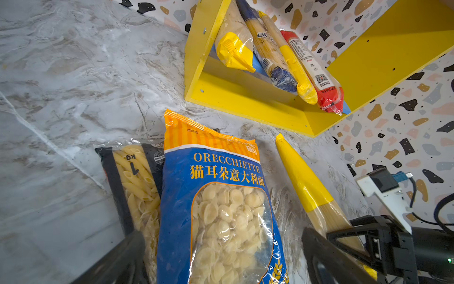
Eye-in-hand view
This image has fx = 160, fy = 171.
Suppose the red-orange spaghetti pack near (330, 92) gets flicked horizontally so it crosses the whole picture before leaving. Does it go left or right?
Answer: left
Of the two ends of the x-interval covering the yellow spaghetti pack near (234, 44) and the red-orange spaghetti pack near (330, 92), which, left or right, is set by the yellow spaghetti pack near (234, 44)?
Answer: left
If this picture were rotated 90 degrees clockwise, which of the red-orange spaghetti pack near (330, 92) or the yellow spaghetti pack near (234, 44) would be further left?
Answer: the red-orange spaghetti pack
